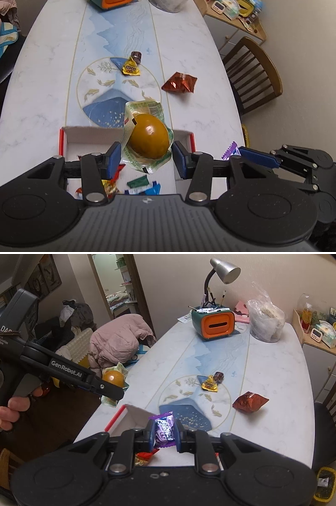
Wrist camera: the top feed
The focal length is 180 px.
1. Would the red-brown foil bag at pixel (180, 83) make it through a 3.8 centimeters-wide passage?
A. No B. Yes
A. No
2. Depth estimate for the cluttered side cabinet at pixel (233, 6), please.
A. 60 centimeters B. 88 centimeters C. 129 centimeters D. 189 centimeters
B. 88 centimeters
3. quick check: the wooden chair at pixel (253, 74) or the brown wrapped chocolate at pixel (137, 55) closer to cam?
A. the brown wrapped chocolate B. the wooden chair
A. the brown wrapped chocolate
